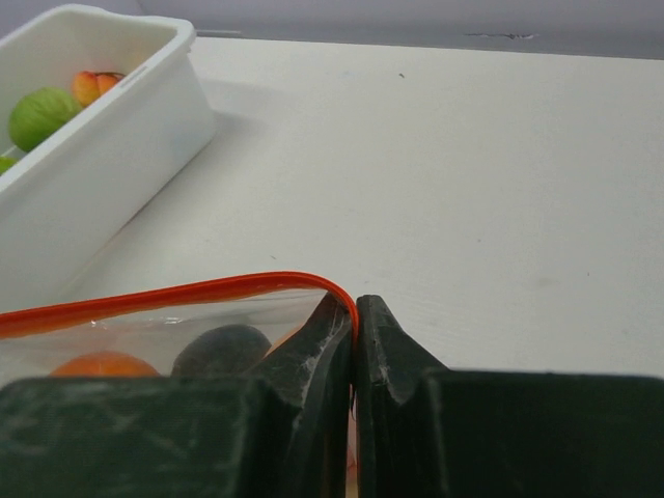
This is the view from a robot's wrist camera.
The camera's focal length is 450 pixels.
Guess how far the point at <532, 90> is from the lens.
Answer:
52.7 cm.
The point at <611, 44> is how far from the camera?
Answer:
55.3 cm.
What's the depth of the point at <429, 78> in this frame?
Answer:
58.9 cm.
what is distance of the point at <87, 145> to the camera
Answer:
46.2 cm.
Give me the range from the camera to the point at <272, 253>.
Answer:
47.9 cm.
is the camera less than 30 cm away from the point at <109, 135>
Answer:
No.
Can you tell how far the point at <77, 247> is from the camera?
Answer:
50.7 cm.
